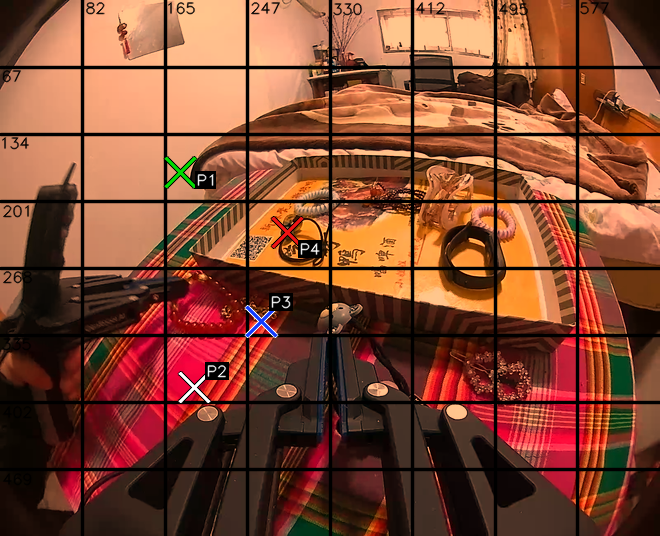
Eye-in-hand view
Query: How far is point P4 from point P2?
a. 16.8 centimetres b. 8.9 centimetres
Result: a
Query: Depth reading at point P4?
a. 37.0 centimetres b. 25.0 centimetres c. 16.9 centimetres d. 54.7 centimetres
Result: b
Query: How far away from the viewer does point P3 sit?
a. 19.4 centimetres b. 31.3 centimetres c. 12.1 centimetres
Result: a
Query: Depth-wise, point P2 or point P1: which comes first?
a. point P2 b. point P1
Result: a
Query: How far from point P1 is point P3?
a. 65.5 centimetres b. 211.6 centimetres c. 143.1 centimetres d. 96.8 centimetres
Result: c
